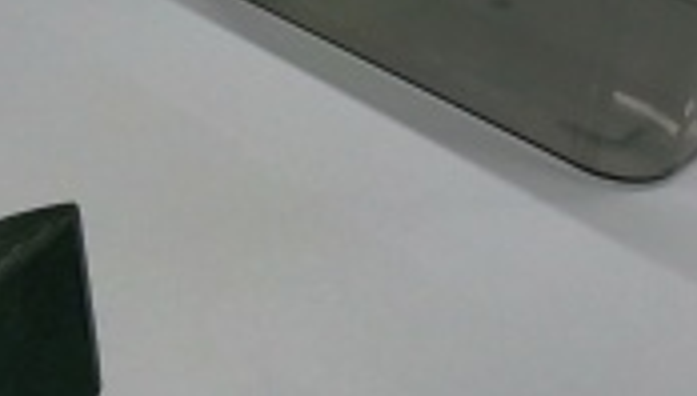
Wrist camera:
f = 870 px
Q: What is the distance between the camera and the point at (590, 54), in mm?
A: roughly 238 mm
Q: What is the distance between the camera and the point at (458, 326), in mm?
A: roughly 202 mm
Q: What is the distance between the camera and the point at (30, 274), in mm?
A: roughly 81 mm
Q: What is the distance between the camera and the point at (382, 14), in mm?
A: roughly 293 mm
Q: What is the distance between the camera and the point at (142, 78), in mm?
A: roughly 294 mm
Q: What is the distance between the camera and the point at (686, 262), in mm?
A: roughly 224 mm
